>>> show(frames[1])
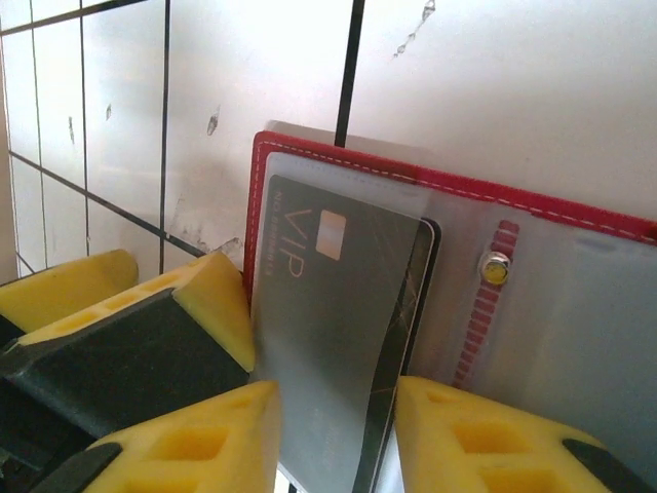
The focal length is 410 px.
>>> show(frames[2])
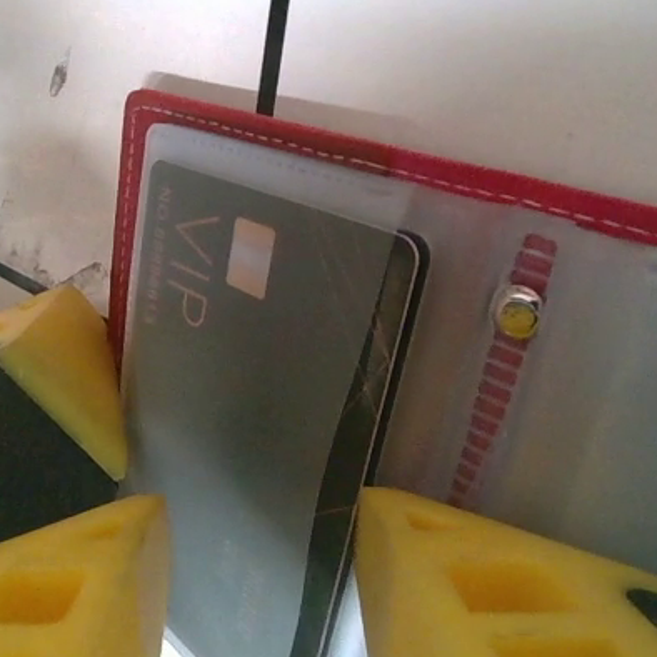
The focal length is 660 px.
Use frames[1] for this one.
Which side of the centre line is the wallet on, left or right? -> Right
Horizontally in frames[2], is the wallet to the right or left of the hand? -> Right
